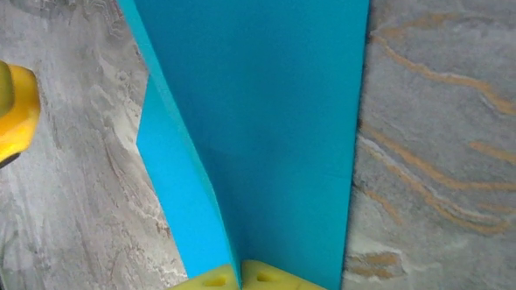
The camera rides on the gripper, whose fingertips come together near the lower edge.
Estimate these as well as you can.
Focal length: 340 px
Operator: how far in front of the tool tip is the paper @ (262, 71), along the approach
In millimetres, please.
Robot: 20 mm
